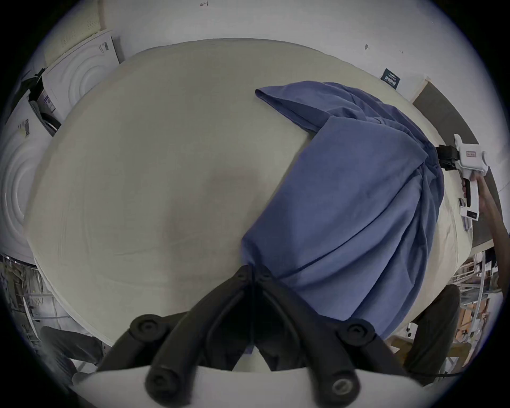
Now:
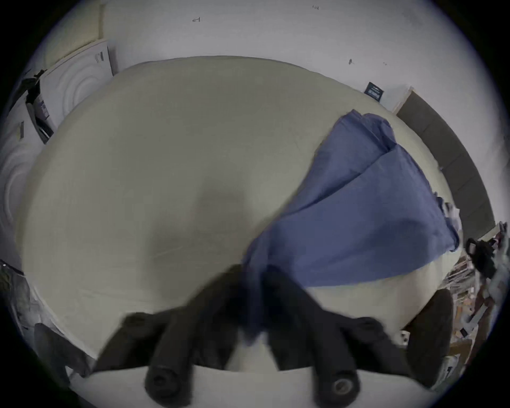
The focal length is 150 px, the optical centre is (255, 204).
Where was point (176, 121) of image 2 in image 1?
[197, 103]
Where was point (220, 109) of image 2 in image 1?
[241, 91]
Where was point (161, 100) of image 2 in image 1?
[178, 82]
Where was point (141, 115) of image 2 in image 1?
[159, 98]
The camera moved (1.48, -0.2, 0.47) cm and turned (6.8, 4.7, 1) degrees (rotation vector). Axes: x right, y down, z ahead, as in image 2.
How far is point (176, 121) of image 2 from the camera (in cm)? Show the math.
Match in image 1: (197, 103)
Lens distortion: too large to triangulate
Estimated depth: about 18.6 cm
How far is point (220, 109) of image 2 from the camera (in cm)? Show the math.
Match in image 1: (241, 91)
Lens distortion: too large to triangulate
Estimated depth: about 21.4 cm
